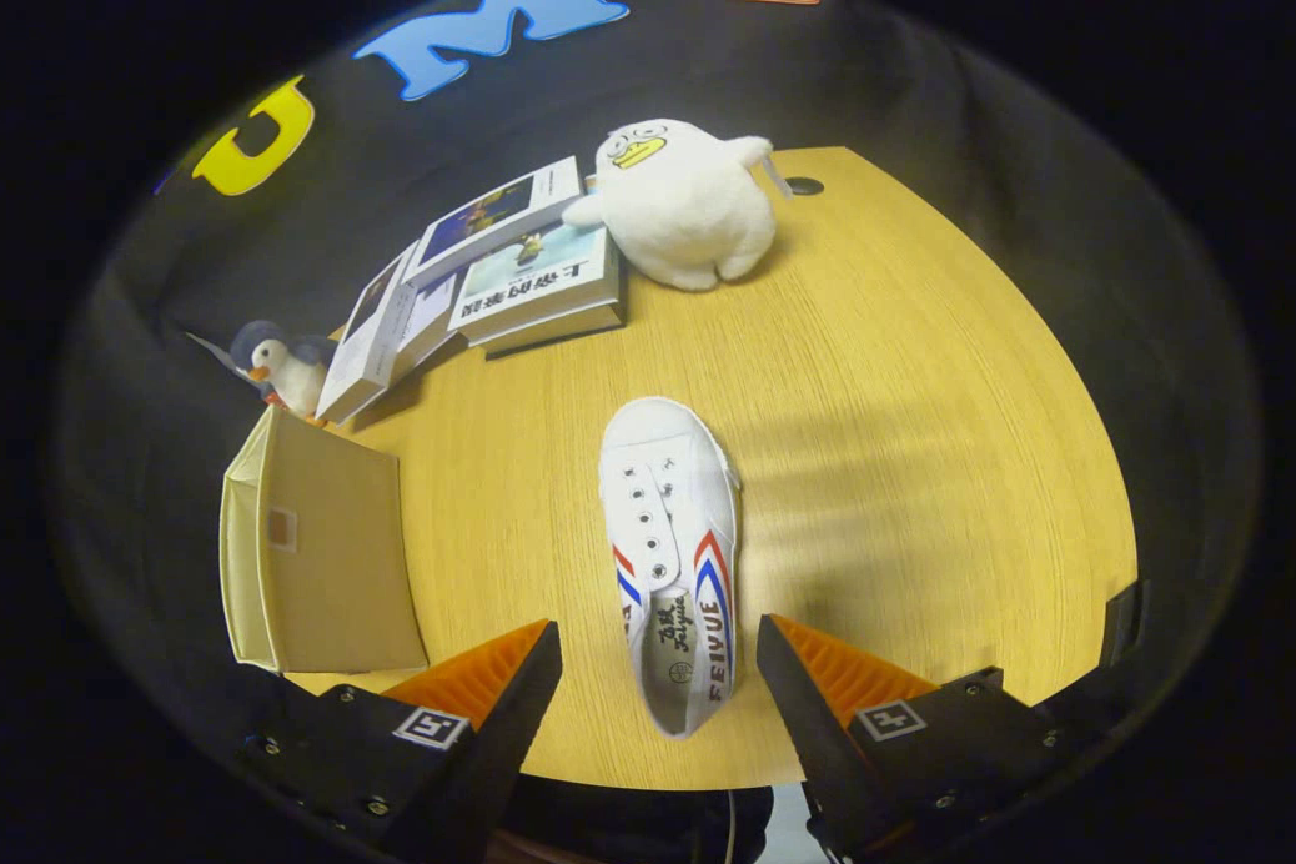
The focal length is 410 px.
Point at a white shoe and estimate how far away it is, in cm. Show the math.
Position in the image: (669, 549)
Edge pixels: (616, 575), (737, 556)
Size in the image = √((737 − 616)² + (575 − 556)²) = 122 px
Actual size ≈ 7.5 cm
Depth = focal length × actual size ÷ size in the image = 410 × 7.5 ÷ 122 = 25.2 cm
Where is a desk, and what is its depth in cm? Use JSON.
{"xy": [908, 438], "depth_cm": 25.8}
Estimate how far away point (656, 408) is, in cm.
28.3
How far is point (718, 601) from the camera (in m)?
0.226
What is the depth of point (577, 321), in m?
0.357
